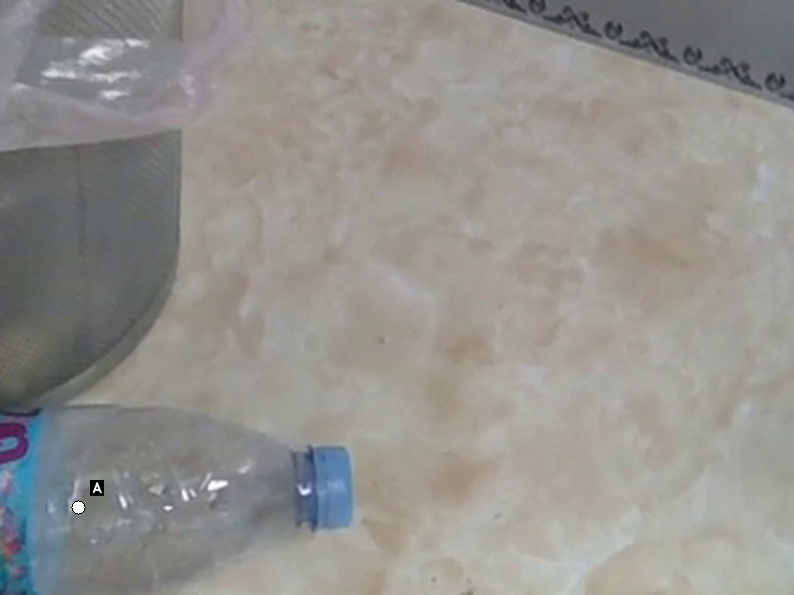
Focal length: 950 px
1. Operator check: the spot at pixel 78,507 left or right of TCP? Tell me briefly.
Easy: left.
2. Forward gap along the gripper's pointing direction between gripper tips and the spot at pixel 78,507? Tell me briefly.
177 mm along the approach axis.
